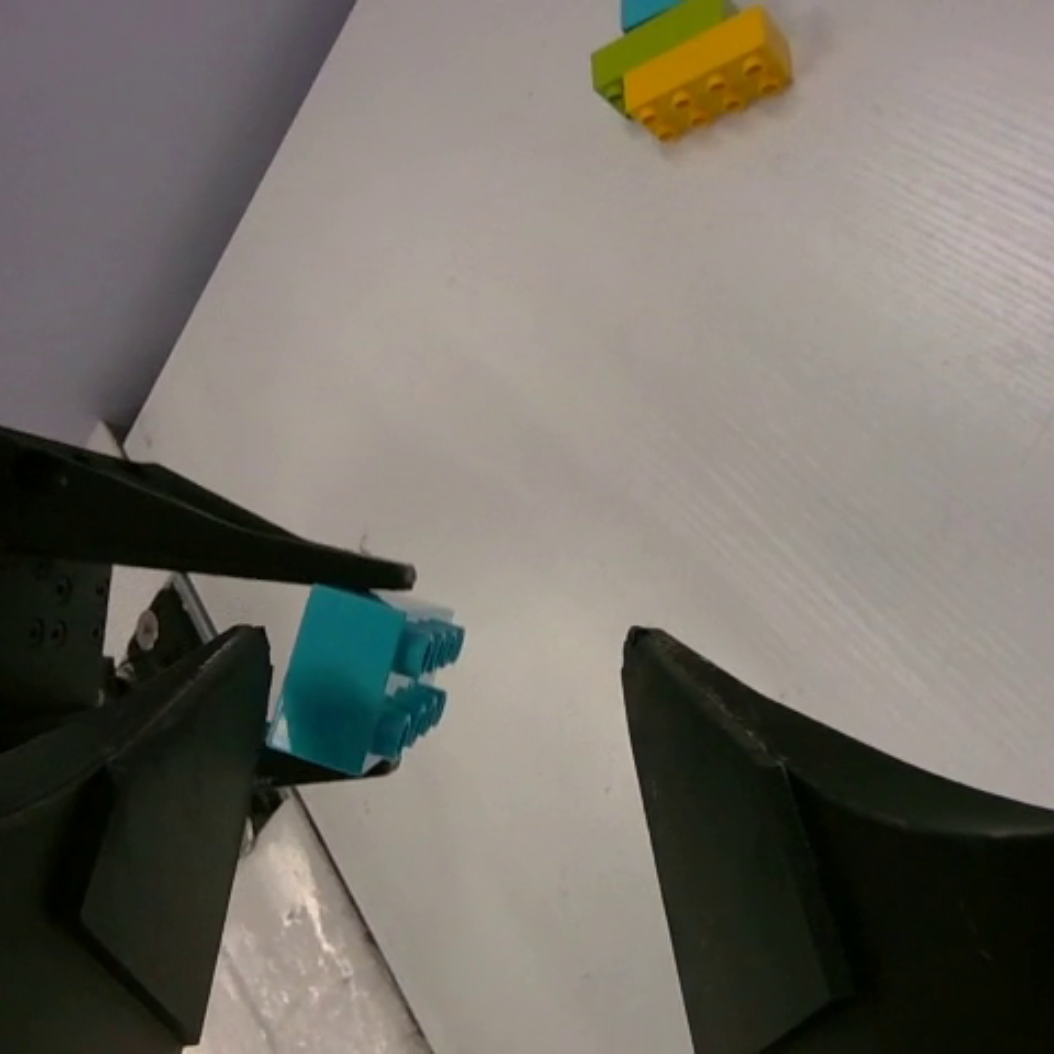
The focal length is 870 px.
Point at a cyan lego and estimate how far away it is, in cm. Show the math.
Location: (359, 701)
Endpoints: (342, 772), (390, 603)
Size in the image = √((390 − 342)² + (772 − 603)²) = 176 px
Actual size ≈ 3.3 cm
Distance from the camera = focal length × actual size / size in the image = 870 × 3.3 / 176 = 16.3 cm
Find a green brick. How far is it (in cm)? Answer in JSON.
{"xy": [642, 45], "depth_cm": 38.2}
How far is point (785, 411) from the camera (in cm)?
35.3
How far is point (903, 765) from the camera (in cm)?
8.5
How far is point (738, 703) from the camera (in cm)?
10.3
